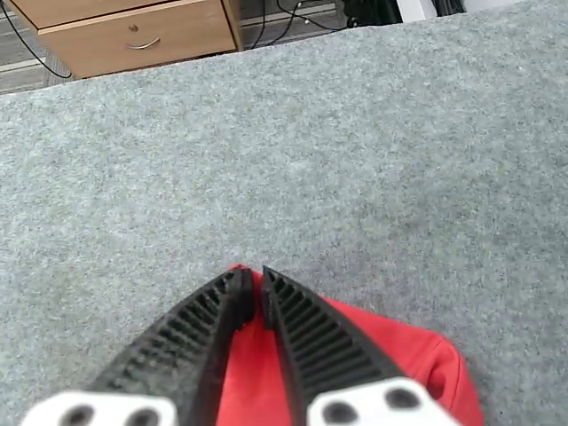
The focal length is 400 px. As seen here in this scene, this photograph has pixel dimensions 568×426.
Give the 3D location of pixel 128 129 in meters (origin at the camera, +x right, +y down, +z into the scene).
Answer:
(-0.120, -0.063, 0.323)

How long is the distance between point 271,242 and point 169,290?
8.0 cm

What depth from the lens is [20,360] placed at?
0.954 feet

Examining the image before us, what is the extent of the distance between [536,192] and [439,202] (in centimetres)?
5.6

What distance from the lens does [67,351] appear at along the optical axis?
28.5cm

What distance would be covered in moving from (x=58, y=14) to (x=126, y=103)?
1.00 metres

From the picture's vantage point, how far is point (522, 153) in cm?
25.3

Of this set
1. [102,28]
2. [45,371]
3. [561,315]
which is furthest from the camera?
[102,28]

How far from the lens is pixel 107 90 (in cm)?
33.6

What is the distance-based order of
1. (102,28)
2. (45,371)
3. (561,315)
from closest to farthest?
(561,315)
(45,371)
(102,28)

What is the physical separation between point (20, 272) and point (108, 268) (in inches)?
2.91

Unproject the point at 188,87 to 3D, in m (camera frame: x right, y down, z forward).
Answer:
(-0.071, -0.096, 0.320)

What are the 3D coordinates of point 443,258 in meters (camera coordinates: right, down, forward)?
(0.102, 0.031, 0.251)

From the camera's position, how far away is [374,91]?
0.29m

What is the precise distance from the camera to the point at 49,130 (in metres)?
0.34

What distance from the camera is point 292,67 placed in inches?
11.92

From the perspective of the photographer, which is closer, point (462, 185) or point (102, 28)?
point (462, 185)

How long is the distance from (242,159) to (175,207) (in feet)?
0.20

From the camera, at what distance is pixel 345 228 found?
0.878 ft

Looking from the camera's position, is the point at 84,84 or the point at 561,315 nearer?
the point at 561,315

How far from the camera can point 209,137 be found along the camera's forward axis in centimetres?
30.6

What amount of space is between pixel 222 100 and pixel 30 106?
17.4cm
